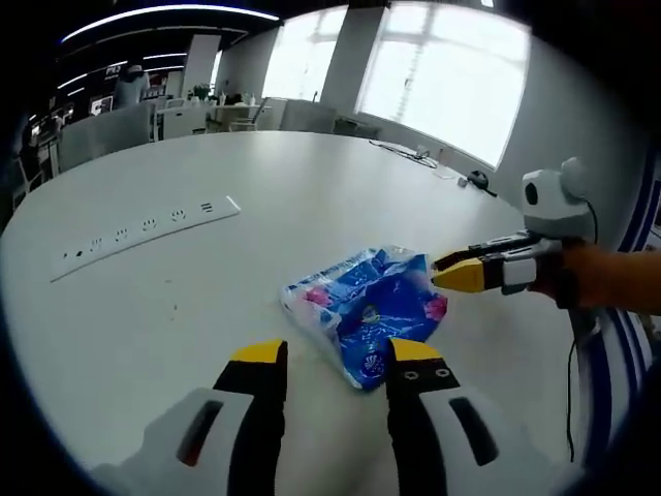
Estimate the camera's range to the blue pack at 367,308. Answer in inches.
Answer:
6.4 in
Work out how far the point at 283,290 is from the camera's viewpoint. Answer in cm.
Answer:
17.4 cm
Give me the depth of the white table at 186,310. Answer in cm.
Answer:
13.6 cm
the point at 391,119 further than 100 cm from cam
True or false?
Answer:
true
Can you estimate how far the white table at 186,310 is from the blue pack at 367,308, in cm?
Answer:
14.4 cm
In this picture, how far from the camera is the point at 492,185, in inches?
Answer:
62.2 in
